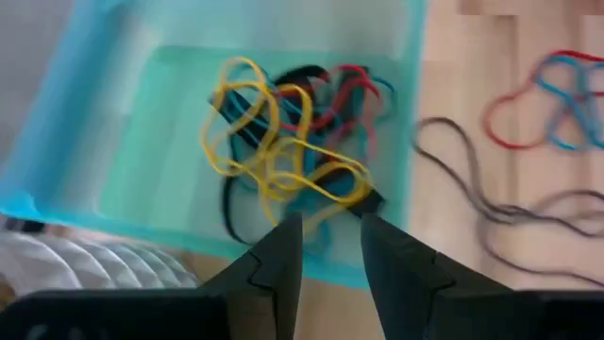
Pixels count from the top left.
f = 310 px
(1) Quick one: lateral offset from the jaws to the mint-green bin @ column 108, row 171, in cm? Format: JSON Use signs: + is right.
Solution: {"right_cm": -18.2}
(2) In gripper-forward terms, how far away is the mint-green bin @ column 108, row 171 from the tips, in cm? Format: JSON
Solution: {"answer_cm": 15.2}
